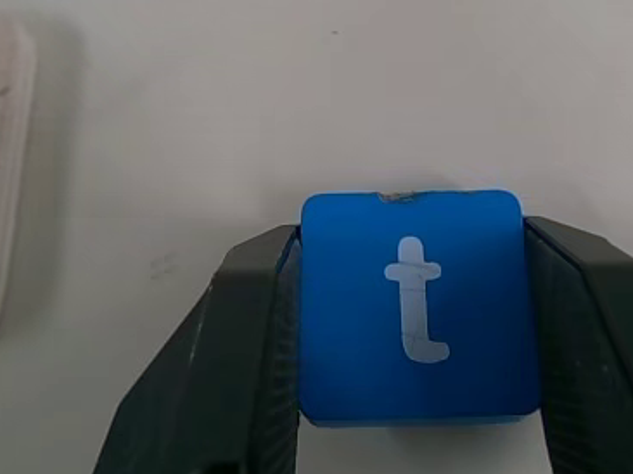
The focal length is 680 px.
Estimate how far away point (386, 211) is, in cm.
9.9
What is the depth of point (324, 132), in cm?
13.0
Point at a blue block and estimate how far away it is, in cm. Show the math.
Location: (417, 336)
Edge pixels: (415, 194), (420, 422)
Size in pixels = sqrt((420 - 415)^2 + (422 - 194)^2) = 228 px
True size ≈ 3.2 cm
Depth = focal length * true size / size in pixels = 680 * 3.2 / 228 = 9.5 cm
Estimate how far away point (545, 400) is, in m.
0.086
